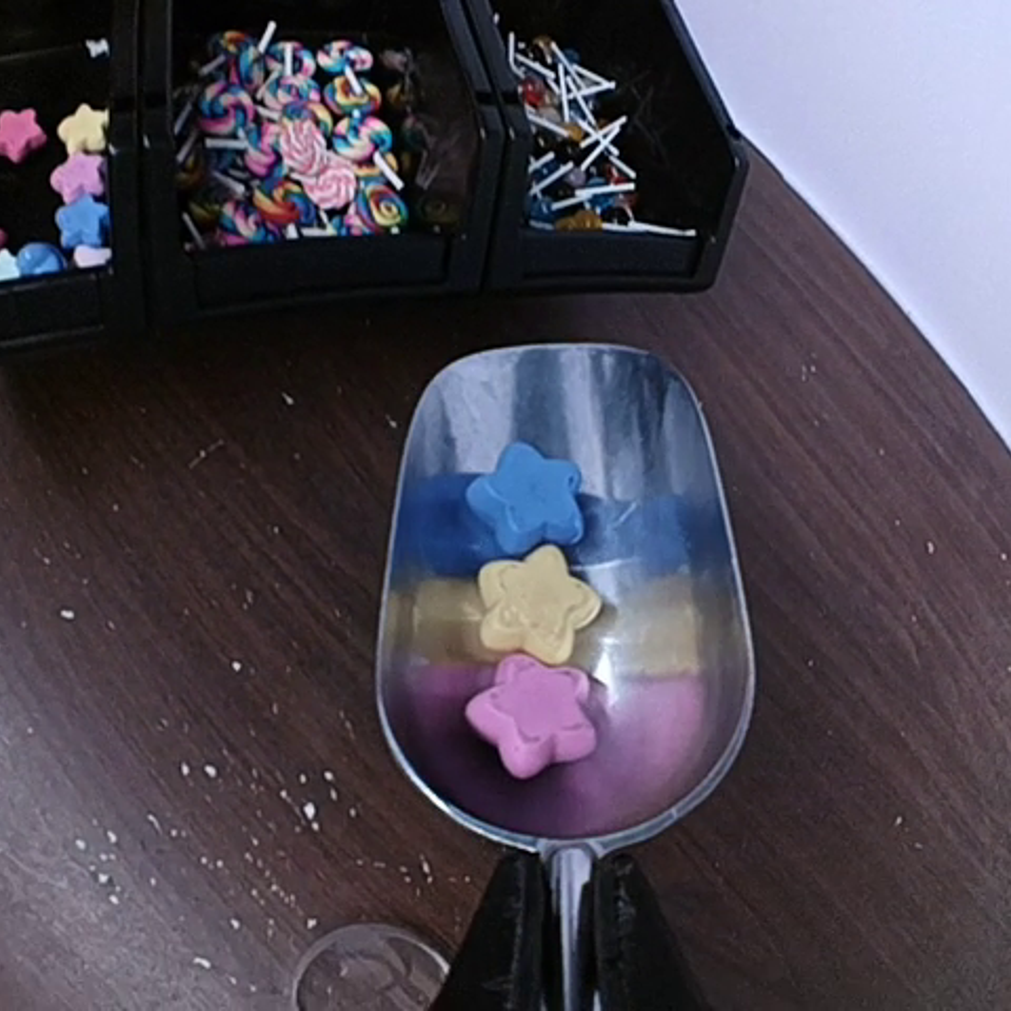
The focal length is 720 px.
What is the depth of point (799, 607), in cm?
35.6
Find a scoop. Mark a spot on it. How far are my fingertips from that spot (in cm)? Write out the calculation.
Where the fingertips would meet: at (570, 883), depth ≈ 9.2 cm
Scoop: at (666, 653), depth ≈ 11.5 cm
Forward = object depth - fingertip depth = 11.5 - 9.2 = 2.3 cm
Right of the fingertips ≈ 1.6 cm
Down from the fingertips ≈ -2.9 cm
Distance = sqrt(forward^2 + right^2 + down^2) = sqrt(2.3^2 + 1.6^2 + (-2.9)^2) = 4.0 cm
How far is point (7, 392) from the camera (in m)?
0.25
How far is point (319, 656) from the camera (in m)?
0.26
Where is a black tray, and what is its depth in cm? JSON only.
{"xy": [681, 142], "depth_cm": 30.3}
